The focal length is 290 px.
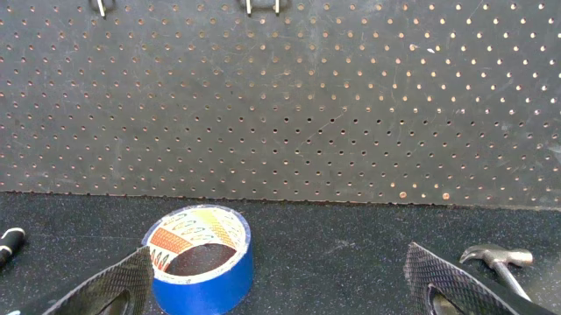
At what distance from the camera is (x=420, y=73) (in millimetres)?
287

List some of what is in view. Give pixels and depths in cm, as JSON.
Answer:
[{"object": "tape roll", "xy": [200, 257], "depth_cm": 28.5}]

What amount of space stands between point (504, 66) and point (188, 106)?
1.070ft

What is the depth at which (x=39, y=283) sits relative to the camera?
0.26 meters

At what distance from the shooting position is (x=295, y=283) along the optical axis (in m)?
0.26

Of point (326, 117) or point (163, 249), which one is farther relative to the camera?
point (326, 117)

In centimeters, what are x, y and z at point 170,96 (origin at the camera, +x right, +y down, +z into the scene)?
(-12.2, -7.2, 32.1)

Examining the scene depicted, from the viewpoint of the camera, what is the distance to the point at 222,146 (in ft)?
1.11

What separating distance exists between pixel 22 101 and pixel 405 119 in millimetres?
440

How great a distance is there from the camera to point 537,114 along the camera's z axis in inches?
11.32

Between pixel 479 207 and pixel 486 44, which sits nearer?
pixel 486 44

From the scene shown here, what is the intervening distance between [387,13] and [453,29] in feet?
0.21

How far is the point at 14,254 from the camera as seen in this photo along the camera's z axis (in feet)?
0.95

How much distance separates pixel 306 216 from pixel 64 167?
0.31 metres

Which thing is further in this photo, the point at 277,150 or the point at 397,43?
the point at 277,150

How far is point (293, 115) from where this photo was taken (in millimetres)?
316

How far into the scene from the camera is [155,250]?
0.25m

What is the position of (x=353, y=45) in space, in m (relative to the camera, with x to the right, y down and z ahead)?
(0.074, -0.115, 0.284)
